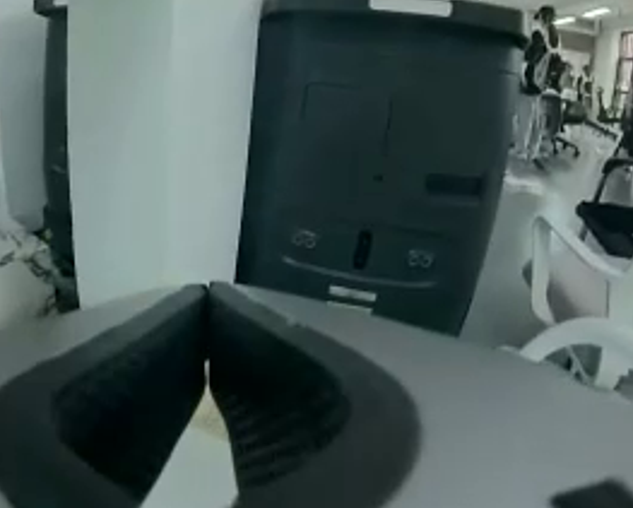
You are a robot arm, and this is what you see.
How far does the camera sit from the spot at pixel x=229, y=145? roughly 0.560 m
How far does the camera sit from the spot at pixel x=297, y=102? roughly 0.618 m
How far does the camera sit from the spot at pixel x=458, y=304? roughly 0.850 m
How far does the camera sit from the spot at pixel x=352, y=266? roughly 0.782 m
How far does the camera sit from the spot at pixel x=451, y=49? roughly 0.563 m
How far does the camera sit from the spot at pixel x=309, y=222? roughly 0.741 m
